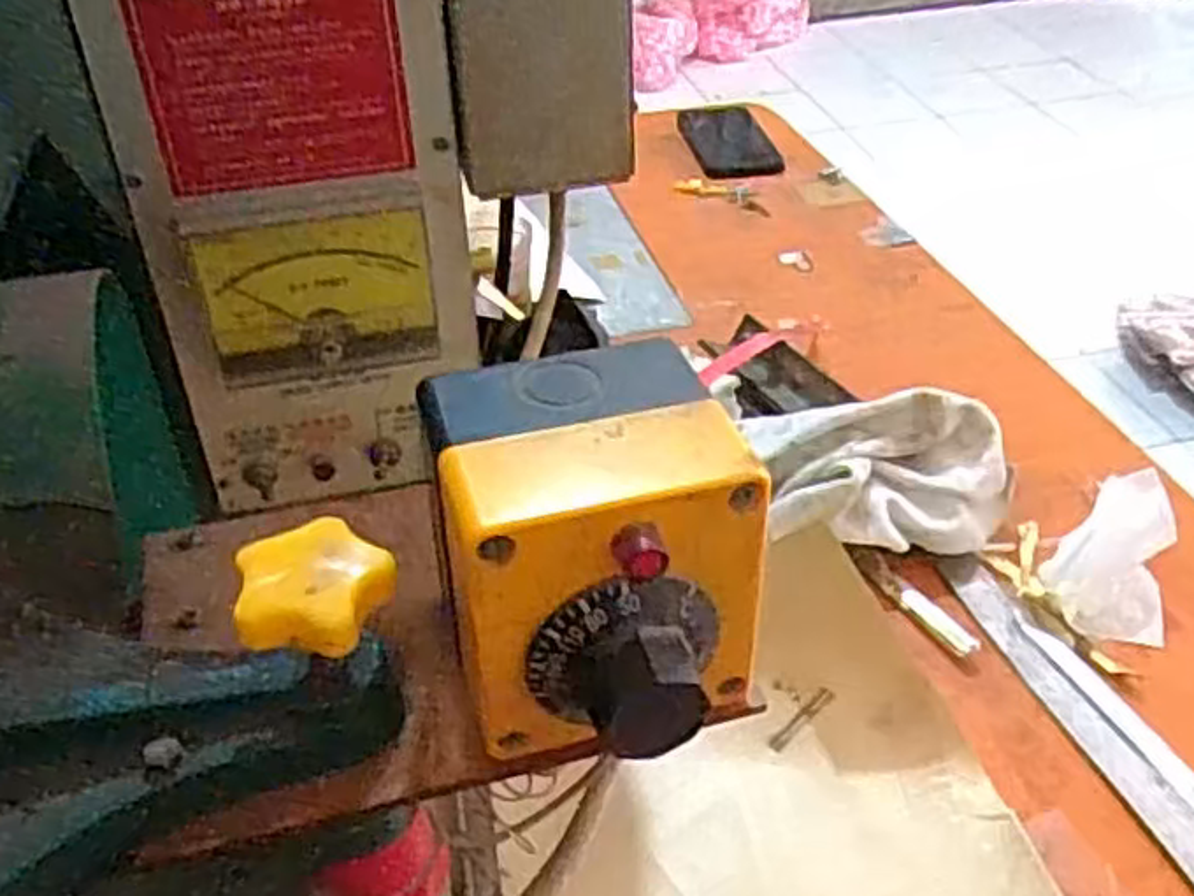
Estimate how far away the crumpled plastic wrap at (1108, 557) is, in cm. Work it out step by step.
Edge pixels: (1147, 467), (1147, 647)
Real size ≈ 9.3 cm
Size in pixels = 647 - 467 = 180 px
Focal length ≈ 1110 px
Depth = focal length × real size / size in pixels = 1110 × 9.3 / 180 = 57.4 cm
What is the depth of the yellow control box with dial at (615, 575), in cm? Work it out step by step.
Edge pixels: (636, 340), (636, 758)
Real size ≈ 10.3 cm
Size in pixels = 758 - 340 = 418 px
Depth = focal length × real size / size in pixels = 1110 × 10.3 / 418 = 27.4 cm
